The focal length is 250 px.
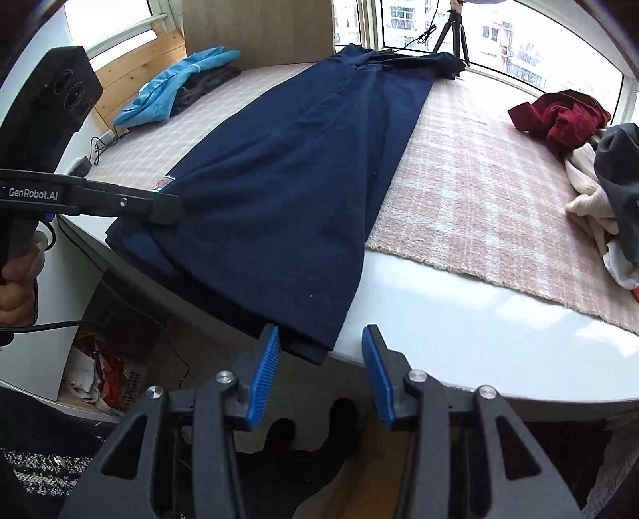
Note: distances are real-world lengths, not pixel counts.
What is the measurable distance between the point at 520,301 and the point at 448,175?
12.7 centimetres

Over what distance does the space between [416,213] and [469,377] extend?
0.388 ft

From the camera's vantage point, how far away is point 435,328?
12.6cm

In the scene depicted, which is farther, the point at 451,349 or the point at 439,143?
the point at 439,143

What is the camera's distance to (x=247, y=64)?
1.753 ft

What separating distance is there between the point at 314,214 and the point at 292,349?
0.291 feet

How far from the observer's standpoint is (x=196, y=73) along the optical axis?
1.373ft

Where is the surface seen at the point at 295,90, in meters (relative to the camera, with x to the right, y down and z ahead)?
(-0.037, -0.266, 0.298)

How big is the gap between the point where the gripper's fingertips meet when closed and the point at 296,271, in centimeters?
4.0

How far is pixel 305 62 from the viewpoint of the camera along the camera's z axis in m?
0.50

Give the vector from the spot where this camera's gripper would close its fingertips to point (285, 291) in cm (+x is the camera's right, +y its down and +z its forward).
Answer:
(-2.0, -2.3, 0.7)

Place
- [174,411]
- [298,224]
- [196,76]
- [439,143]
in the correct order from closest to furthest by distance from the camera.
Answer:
1. [174,411]
2. [298,224]
3. [439,143]
4. [196,76]

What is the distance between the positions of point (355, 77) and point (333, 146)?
225mm

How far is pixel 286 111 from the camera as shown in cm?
25.8

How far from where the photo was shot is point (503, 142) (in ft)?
0.74

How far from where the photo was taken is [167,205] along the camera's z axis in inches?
5.39

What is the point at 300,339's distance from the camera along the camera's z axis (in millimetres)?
125

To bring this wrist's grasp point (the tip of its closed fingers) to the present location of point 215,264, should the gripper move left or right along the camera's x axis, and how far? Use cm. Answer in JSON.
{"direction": "left", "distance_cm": 6.7}

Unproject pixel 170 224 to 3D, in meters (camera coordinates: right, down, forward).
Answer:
(-0.103, -0.030, 0.145)

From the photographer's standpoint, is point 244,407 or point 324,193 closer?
point 244,407

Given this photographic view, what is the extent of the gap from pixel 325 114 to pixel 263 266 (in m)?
0.19

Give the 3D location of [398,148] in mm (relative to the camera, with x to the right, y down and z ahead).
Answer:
(75, -115, 207)

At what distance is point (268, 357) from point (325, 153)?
16.9 cm

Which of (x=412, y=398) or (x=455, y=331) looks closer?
(x=412, y=398)

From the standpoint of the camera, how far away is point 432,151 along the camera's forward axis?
211 mm

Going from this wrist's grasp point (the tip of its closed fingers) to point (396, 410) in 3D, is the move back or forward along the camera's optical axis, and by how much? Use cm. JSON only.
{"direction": "back", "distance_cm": 5.9}

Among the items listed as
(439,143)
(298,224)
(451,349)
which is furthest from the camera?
(439,143)
